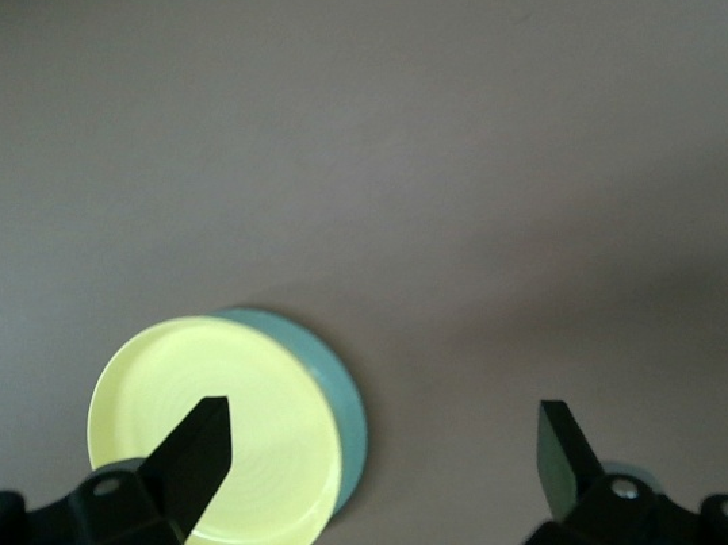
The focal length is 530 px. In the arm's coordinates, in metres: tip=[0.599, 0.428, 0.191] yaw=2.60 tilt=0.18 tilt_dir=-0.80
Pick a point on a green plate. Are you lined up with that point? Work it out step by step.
Green plate: pixel (348, 405)
Going straight down, the gripper lands at: (456, 290)
Gap right in the image ~ -0.073 m
Gap up in the image ~ -0.077 m
Image right, in the arm's axes = (cos(yaw), sin(yaw)) = (cos(2.60), sin(2.60)) = (-0.857, 0.516)
Image up, in the arm's axes = (-sin(yaw), cos(yaw)) = (-0.516, -0.857)
Move = gap right * image right + gap up * image up = -0.073 * (-0.857, 0.516) + (-0.077) * (-0.516, -0.857) = (0.102, 0.028) m
Goal = tip + move = (0.599, 0.428) + (0.102, 0.028) = (0.701, 0.456) m
Distance to move = sqrt(0.102**2 + 0.028**2) = 0.106 m
Lined up (within 0.02 m)? 0.106 >= 0.02, so no
